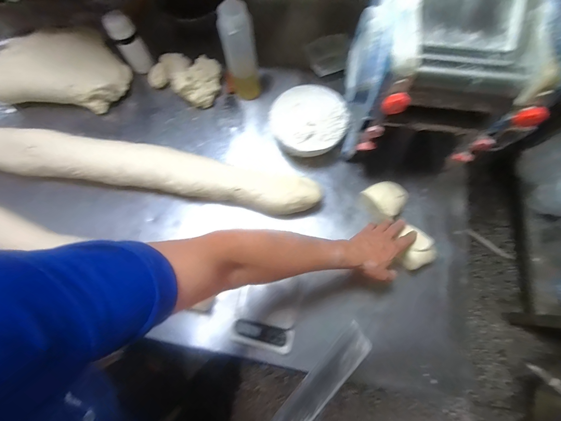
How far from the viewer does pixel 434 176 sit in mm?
697

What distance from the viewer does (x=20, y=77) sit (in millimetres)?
751

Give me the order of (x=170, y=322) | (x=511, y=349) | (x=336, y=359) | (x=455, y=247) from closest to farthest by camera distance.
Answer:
(x=336, y=359)
(x=170, y=322)
(x=455, y=247)
(x=511, y=349)

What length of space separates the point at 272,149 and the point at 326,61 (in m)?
0.312

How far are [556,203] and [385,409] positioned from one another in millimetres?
1224

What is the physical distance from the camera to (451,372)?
0.559 metres

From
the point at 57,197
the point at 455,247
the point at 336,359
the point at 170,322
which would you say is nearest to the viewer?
the point at 336,359

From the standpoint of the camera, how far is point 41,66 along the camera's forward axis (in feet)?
2.461

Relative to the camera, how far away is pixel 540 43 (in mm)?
399

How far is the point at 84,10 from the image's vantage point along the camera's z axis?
0.888 metres

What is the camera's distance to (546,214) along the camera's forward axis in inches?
49.50

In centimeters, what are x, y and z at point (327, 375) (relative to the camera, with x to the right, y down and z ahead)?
(7.0, 24.5, 39.5)

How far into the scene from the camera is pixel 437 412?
127.4 cm

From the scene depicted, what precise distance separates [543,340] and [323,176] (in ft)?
4.881

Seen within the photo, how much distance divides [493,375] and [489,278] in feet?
1.533

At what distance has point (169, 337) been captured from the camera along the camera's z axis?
0.583 m

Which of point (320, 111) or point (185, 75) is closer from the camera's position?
point (320, 111)

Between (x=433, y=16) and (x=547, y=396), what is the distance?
157.5 cm

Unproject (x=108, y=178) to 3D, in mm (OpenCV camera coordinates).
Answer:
(-428, -81, 663)

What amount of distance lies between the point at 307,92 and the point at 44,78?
2.418ft

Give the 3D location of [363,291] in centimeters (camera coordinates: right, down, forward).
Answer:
(19.5, 19.0, 62.3)

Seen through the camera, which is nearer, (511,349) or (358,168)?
(358,168)

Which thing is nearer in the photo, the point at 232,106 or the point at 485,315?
the point at 232,106
